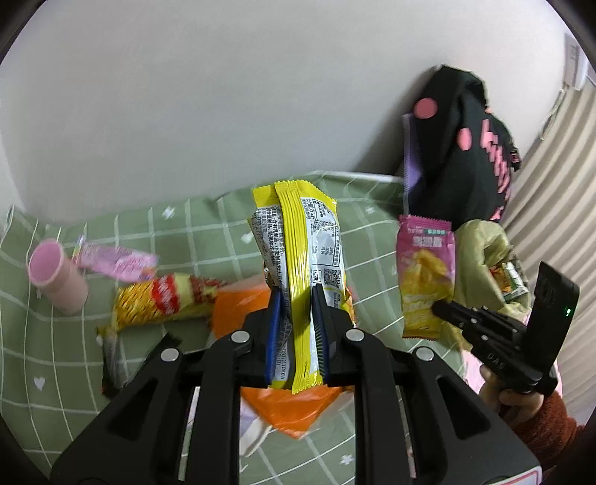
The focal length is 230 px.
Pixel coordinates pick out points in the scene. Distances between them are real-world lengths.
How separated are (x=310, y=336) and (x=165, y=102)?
22.2cm

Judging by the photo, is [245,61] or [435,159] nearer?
[245,61]

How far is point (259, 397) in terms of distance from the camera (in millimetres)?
147

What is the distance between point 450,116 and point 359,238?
0.764 ft

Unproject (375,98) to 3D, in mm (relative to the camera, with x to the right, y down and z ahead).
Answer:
(110, -191, 252)

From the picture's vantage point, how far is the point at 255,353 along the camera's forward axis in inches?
2.86

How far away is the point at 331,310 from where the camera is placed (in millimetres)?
98

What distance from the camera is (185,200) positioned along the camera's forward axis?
265 millimetres

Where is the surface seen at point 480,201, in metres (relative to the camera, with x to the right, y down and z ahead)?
(0.382, -0.080, 0.348)

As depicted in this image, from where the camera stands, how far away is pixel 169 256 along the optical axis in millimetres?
234

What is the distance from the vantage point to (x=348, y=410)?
196mm

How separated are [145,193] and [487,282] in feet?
1.58

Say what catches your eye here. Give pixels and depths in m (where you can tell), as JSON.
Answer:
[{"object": "yellow-red noodle packet", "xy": [164, 303], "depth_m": 0.168}, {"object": "pink wrapper", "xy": [116, 261], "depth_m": 0.192}, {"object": "pink cup", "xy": [55, 282]}, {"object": "open yellow-green trash bag", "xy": [481, 253], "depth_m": 0.267}]

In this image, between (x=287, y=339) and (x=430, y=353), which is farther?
(x=287, y=339)

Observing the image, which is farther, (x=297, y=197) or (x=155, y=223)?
(x=155, y=223)

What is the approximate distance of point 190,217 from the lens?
266 mm

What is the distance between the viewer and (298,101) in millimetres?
222

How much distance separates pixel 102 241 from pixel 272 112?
0.817 feet
